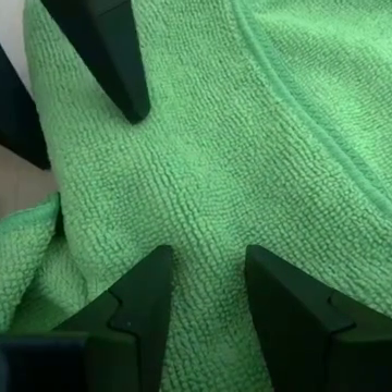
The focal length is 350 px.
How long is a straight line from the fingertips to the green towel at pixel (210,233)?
0.8 centimetres
